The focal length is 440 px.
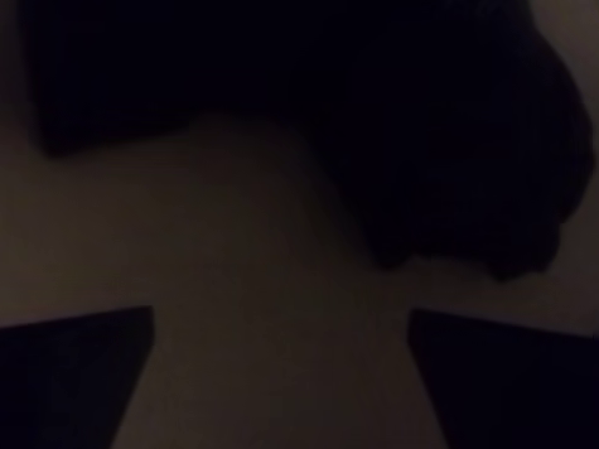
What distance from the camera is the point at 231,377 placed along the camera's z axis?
0.21m

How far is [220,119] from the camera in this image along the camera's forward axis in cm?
21.7

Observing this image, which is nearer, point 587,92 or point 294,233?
point 294,233

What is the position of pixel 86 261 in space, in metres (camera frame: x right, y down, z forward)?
(-0.102, 0.019, 0.191)

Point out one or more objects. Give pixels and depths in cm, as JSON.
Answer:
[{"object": "dark t-shirt", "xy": [310, 25], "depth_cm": 22.7}]

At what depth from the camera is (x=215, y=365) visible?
20.5 centimetres

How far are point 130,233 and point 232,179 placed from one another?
0.06 metres

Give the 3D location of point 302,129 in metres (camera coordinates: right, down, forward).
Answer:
(0.002, -0.051, 0.230)

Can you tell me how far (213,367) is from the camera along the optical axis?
0.672ft

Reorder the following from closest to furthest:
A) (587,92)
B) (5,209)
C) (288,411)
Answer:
(5,209) → (288,411) → (587,92)

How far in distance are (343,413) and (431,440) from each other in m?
0.07

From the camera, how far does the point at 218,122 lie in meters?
0.22

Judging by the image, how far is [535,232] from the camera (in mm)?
241

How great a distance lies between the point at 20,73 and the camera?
7.31 inches

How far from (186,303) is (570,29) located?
400mm

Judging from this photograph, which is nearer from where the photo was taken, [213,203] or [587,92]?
[213,203]

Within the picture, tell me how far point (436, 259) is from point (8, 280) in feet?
0.77

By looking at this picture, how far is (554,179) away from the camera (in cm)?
24.4
